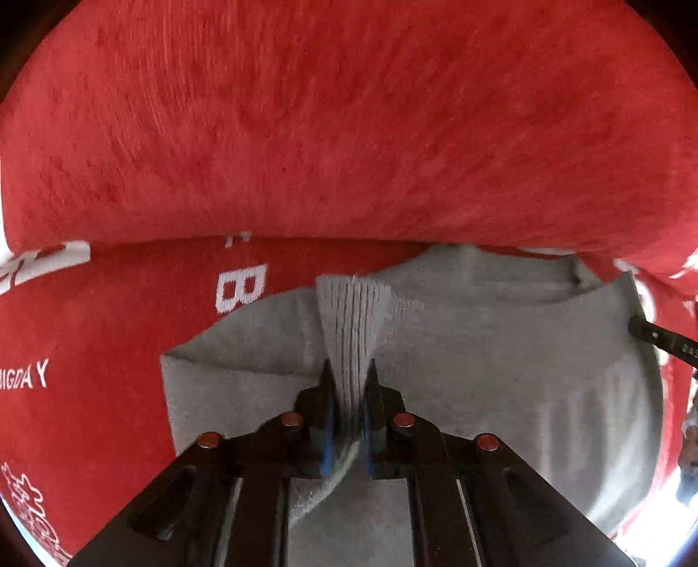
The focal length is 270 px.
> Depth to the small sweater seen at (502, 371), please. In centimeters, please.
I'd estimate 14.5 cm.
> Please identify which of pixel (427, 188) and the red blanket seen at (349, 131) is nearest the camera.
The red blanket seen at (349, 131), I think.
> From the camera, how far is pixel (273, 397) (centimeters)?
13.2 cm or so.
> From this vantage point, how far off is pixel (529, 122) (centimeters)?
Somewhere near 6.0 cm.
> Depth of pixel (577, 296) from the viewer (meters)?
Looks like 0.169 m.
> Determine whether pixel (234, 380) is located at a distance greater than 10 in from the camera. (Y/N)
N.
